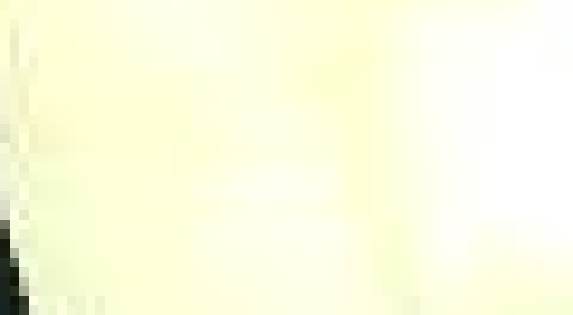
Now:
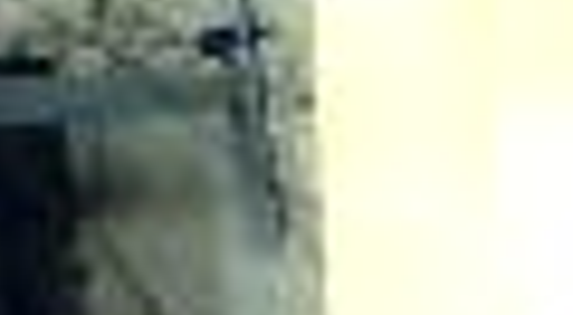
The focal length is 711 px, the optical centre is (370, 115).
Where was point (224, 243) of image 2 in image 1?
hidden
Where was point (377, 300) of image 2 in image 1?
out of view
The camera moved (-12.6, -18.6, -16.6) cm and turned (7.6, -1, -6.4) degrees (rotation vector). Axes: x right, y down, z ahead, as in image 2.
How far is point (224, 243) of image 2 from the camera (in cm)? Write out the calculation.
In image 1: hidden, so can't triangulate
Estimated depth: about 155.1 cm
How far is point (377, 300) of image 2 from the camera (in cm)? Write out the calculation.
In image 1: out of view, so can't triangulate
Estimated depth: about 39.7 cm
